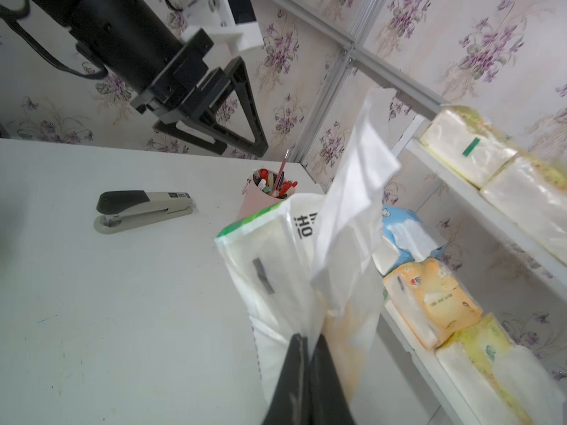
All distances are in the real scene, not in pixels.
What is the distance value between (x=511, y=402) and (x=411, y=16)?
73.9 centimetres

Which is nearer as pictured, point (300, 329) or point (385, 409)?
point (300, 329)

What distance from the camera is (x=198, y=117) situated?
20.0 centimetres

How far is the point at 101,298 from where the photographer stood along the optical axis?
346 mm

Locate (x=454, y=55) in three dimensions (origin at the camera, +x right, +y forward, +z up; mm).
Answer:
(391, 512, 336)

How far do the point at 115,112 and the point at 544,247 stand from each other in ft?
2.478

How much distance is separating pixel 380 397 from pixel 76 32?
563 mm

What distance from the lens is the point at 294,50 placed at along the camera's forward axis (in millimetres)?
653

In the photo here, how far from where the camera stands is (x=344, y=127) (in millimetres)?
754

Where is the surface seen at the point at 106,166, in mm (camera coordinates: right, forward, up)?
(-353, 512, 87)

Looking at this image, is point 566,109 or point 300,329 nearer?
point 300,329

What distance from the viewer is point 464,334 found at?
280 millimetres

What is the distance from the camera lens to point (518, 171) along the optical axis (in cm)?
19.5

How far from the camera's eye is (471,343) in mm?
274

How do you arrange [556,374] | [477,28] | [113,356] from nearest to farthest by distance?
[113,356]
[556,374]
[477,28]

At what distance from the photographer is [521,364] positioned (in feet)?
0.914

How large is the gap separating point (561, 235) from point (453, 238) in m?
0.407
